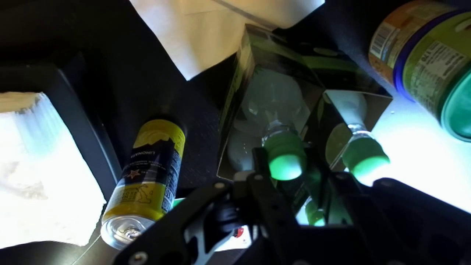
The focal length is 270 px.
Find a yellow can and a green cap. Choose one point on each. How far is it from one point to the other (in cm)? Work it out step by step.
Yellow can: at (147, 176), depth ~ 24.9 cm
Green cap: at (285, 162), depth ~ 15.4 cm
Gap in the image plane ~ 11.3 cm
Depth gap = 24.9 - 15.4 = 9.5 cm
Straight-line distance = sqrt(gap in the image plane**2 + depth gap**2) = sqrt(11.3**2 + 9.5**2) = 14.8 cm
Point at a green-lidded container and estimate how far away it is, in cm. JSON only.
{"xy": [430, 59], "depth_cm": 20.8}
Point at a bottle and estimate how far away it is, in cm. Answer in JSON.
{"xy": [278, 127], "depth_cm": 17.4}
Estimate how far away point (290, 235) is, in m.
0.082
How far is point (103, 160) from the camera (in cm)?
32.3
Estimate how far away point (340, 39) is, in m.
0.284
